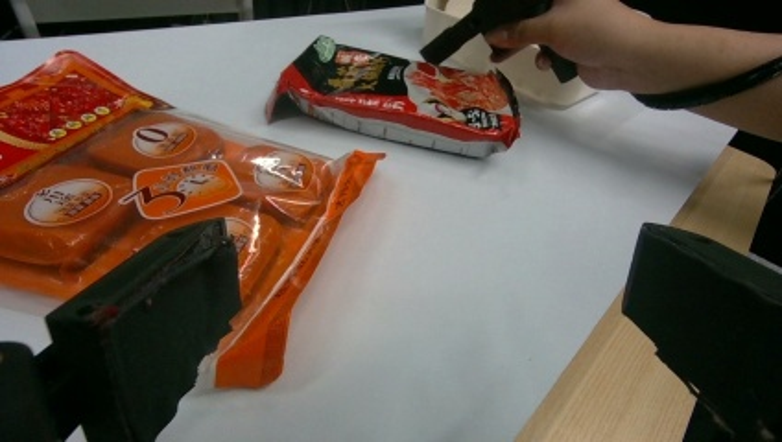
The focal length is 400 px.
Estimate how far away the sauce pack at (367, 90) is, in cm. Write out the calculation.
Actual size ≈ 19.3 cm
Opposite edges: (283, 73), (519, 121)
Size in the image = √((519 − 283)² + (121 − 73)²) = 241 px
Depth = focal length × actual size ÷ size in the image = 400 × 19.3 ÷ 241 = 32.0 cm
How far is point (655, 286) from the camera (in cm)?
7.1
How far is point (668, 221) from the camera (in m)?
0.305
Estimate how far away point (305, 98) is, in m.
0.311
